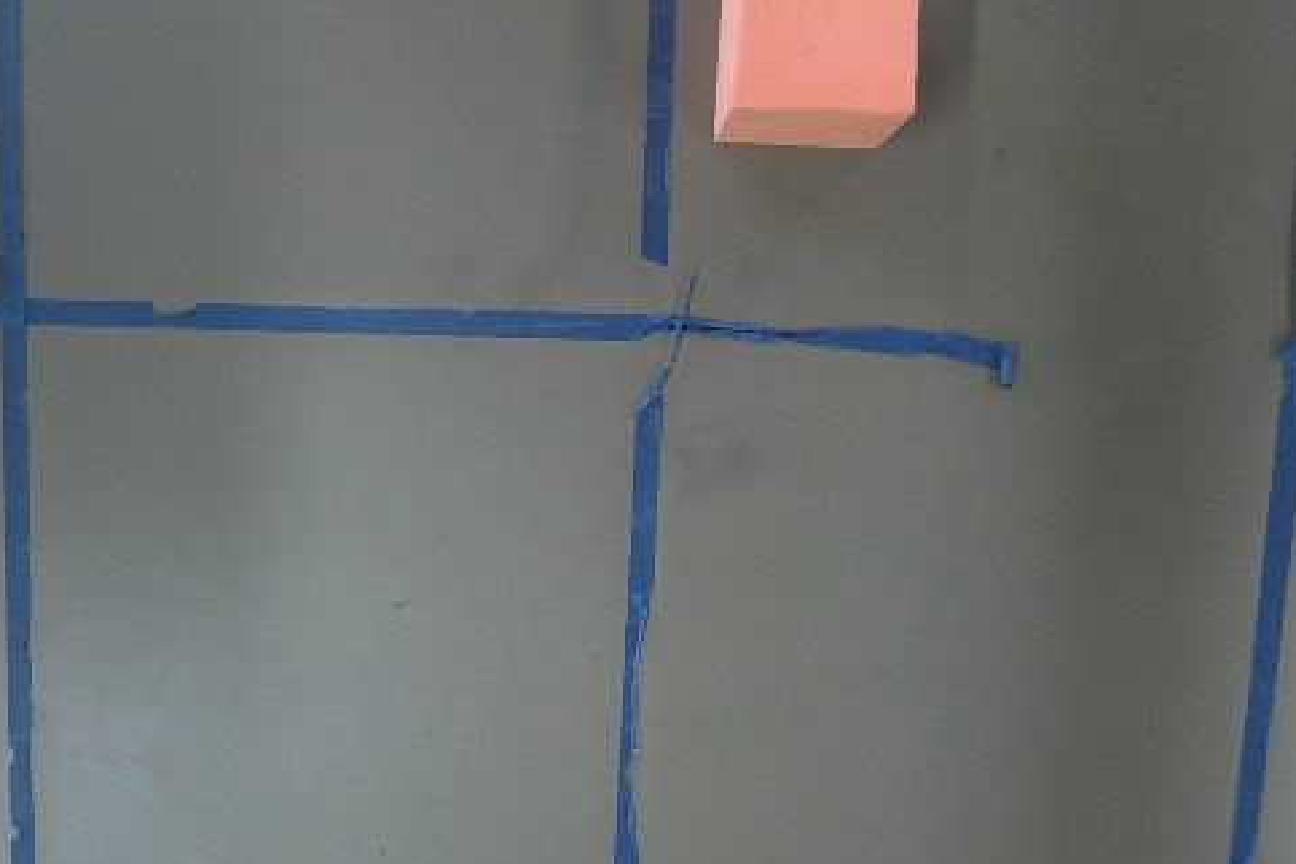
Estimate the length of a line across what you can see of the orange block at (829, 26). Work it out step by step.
True size ≈ 6.4 cm
Edge pixels: (721, 22), (919, 31)
Size in the image = √((919 − 721)² + (31 − 22)²) = 198 px
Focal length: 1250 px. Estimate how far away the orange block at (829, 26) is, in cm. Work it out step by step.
Distance from the camera = focal length × true size / size in the image = 1250 × 6.4 / 198 = 40.4 cm
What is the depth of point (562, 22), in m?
0.46
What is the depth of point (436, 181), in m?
0.47
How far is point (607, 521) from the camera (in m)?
0.48
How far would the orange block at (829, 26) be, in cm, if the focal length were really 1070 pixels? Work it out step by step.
Distance from the camera = focal length × true size / size in the image = 1070 × 6.4 / 198 = 34.6 cm
